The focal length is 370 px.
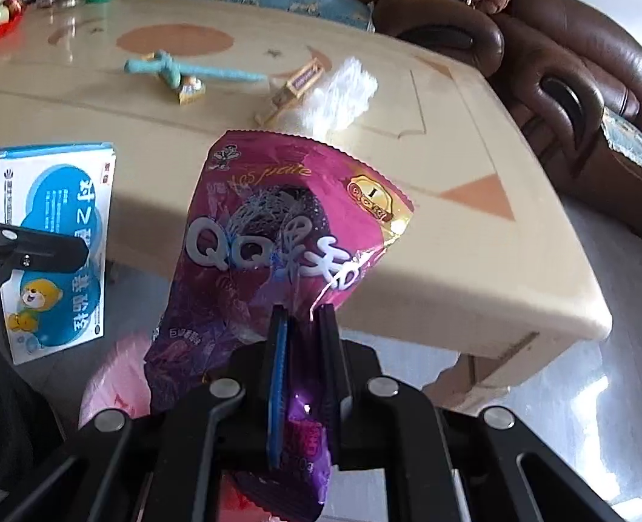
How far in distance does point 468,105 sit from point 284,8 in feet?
2.81

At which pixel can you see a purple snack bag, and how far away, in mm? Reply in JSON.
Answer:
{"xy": [280, 224], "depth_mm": 140}

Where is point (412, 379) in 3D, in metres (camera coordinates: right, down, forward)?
(0.192, 0.252, 0.743)

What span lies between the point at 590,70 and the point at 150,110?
2121 millimetres

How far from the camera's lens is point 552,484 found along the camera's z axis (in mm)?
50

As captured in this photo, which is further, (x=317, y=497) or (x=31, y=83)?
(x=31, y=83)

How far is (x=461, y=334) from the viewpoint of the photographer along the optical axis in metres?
0.34

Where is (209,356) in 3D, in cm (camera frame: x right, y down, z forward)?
(-4.2, 3.8, 13.6)

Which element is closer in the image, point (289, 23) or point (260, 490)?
point (260, 490)

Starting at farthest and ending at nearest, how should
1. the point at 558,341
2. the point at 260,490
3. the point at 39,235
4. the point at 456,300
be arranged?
the point at 558,341, the point at 456,300, the point at 39,235, the point at 260,490

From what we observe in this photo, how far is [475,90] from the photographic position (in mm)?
681

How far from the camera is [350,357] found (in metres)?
0.09

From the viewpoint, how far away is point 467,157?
17.61 inches

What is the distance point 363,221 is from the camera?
0.14 meters

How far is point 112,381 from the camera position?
0.36 metres

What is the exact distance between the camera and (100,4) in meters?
0.63

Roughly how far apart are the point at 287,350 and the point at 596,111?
1.64 m

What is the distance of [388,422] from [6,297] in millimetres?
164
